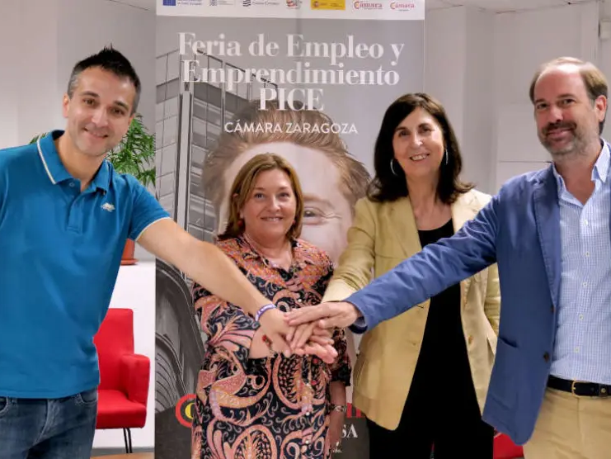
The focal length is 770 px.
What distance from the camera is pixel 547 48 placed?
24.3ft

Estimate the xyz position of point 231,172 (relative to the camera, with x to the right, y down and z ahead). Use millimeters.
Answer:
(-276, -214, 2908)

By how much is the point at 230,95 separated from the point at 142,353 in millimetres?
2918

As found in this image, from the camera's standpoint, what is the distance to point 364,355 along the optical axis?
268cm

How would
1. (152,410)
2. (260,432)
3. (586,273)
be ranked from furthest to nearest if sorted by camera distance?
1. (152,410)
2. (260,432)
3. (586,273)

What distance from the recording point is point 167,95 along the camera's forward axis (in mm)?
2940

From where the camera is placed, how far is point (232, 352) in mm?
2484

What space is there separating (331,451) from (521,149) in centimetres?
491

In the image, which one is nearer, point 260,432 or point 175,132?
point 260,432

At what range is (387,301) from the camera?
237cm

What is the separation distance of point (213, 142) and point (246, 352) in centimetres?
87

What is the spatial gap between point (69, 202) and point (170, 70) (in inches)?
35.0

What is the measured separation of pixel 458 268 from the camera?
94.2 inches

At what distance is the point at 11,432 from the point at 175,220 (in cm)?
105

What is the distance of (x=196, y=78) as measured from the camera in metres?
2.93

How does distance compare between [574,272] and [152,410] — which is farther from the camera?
[152,410]

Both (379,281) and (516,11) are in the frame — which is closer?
(379,281)

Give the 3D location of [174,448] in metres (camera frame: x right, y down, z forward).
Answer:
(-0.51, 0.85, 3.04)

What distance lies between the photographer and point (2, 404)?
215 cm

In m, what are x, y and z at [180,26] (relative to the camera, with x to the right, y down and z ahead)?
(-0.47, -0.76, 2.93)

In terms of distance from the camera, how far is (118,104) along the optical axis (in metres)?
2.31

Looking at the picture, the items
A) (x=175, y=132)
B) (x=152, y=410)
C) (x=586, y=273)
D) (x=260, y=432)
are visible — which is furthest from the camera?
(x=152, y=410)

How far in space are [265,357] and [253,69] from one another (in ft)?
3.66
